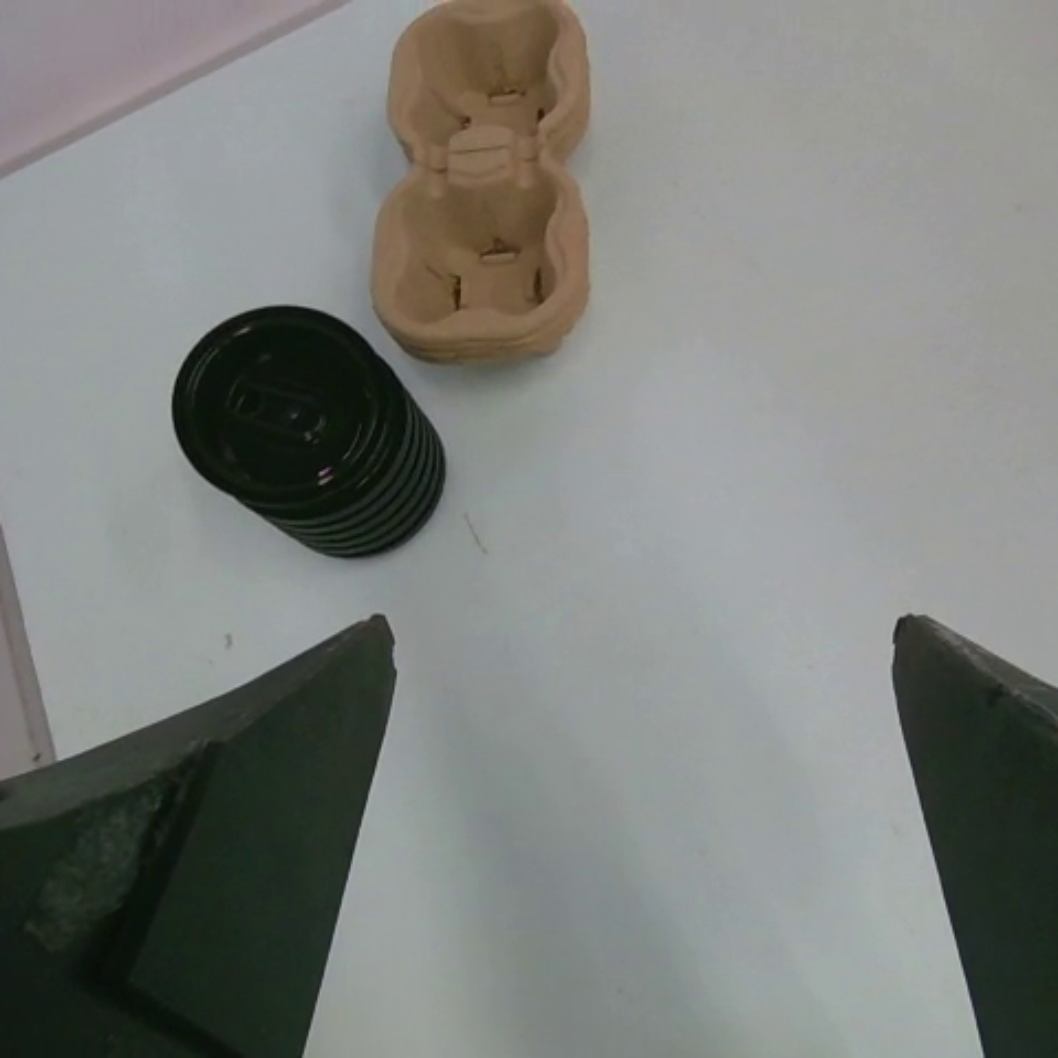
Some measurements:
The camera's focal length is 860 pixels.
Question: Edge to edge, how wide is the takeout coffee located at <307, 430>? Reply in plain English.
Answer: It's about 88 mm across.

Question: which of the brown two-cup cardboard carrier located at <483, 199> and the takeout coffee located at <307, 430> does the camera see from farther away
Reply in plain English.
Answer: The brown two-cup cardboard carrier, by depth.

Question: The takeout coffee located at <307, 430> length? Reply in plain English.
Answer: Maybe 126 mm.

